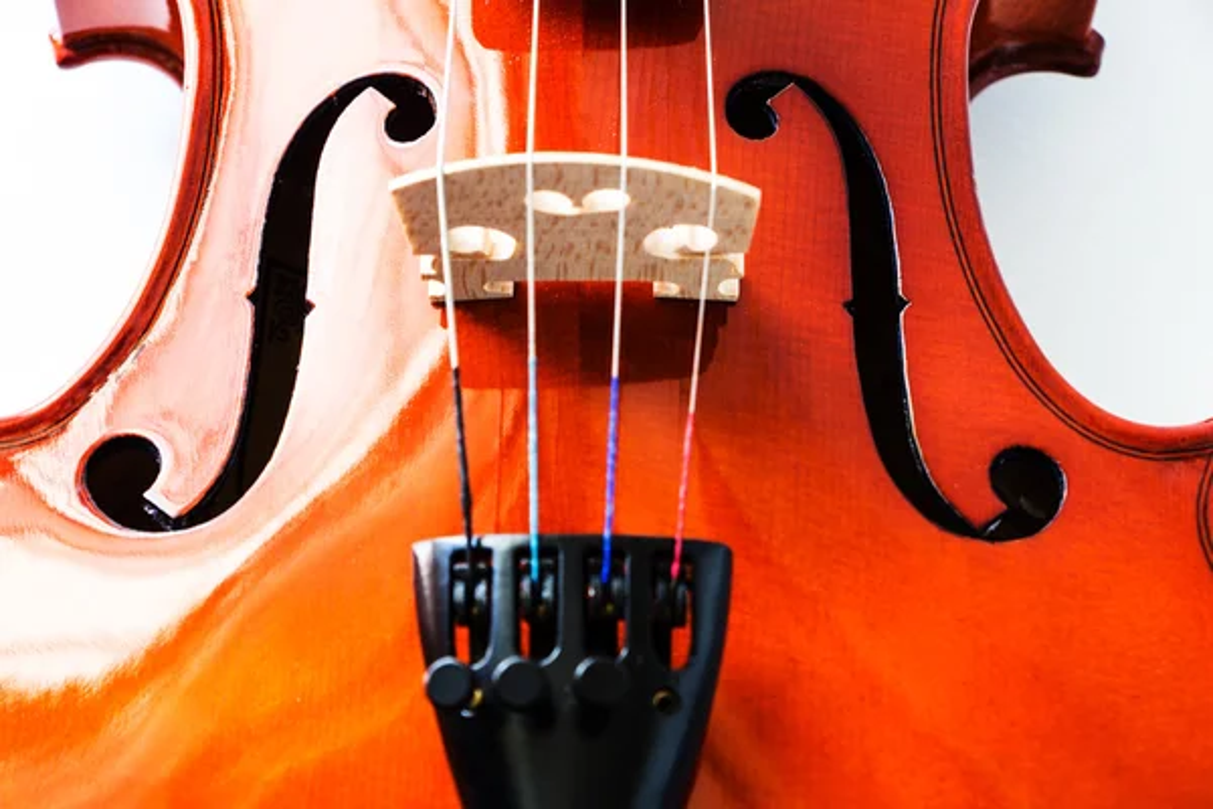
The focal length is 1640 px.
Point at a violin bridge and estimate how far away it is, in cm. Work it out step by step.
Location: (579, 225)
Endpoints: (401, 217), (753, 229)
Span in the image = sqrt((753 - 401)^2 + (229 - 217)^2) = 352 px
Real span: about 4.1 cm
Distance = focal length * real span / span in the image = 1640 * 4.1 / 352 = 19.1 cm
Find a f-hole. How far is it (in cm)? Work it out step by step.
Location: (884, 330)
Endpoints: (771, 71), (1001, 541)
Span in the image = sqrt((1001 - 771)^2 + (541 - 71)^2) = 523 px
Real span: about 6.7 cm
Distance = focal length * real span / span in the image = 1640 * 6.7 / 523 = 21.0 cm
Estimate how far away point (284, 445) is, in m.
0.200
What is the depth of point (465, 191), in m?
0.187
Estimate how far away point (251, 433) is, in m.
0.204
